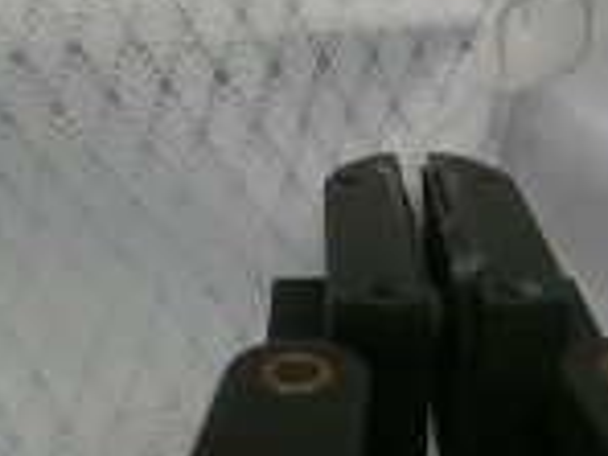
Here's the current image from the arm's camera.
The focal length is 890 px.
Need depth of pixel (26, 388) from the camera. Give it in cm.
14.5cm.
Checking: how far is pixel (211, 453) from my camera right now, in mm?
66mm.
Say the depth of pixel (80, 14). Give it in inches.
5.3in.
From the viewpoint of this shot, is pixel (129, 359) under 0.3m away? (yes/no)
Yes.
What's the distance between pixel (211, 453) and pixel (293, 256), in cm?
7.6cm.
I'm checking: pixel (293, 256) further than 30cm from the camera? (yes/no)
No.
